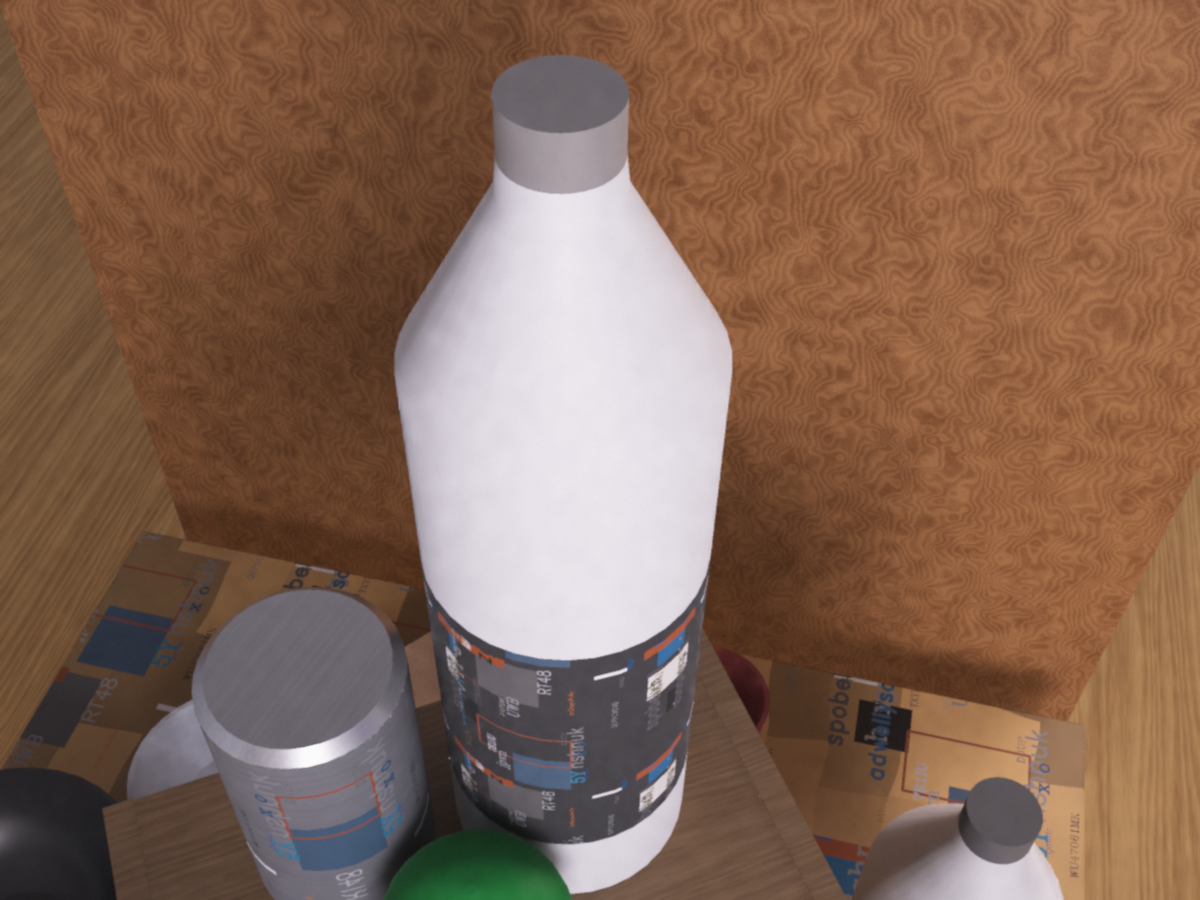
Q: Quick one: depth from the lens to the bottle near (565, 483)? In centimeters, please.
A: roughly 32.5 centimeters
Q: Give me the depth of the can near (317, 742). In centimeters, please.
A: roughly 40.1 centimeters
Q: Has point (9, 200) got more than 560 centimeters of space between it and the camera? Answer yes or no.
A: no
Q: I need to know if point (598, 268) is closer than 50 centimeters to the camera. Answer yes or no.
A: yes
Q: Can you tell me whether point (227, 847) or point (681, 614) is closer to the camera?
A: point (681, 614)
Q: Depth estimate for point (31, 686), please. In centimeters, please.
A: roughly 183.1 centimeters
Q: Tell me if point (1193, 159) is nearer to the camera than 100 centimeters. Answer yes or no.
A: yes
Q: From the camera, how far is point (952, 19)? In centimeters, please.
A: roughly 63.7 centimeters
